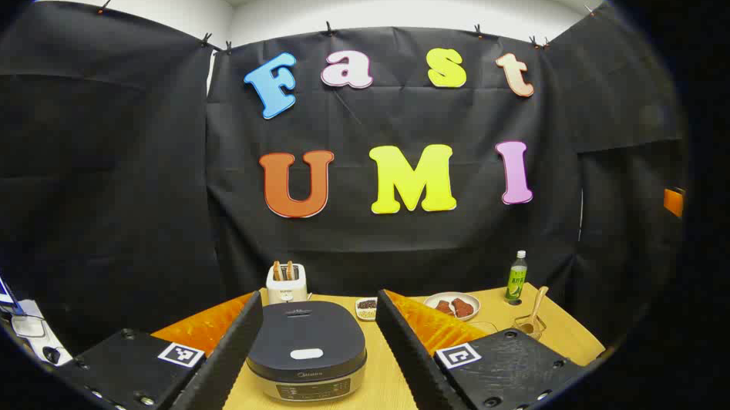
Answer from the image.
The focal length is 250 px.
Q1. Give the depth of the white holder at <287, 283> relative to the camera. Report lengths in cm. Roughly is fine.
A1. I'd say 65 centimeters.

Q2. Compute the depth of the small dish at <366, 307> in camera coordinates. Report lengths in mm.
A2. Estimated at 776 millimeters.

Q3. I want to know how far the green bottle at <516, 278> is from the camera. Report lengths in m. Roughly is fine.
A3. The green bottle at <516, 278> sits about 0.69 meters away.

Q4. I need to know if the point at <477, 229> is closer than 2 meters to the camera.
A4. Yes

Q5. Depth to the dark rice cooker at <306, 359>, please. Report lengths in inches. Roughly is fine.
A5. Looks like 11 inches.

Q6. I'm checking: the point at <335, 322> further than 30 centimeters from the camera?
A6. Yes

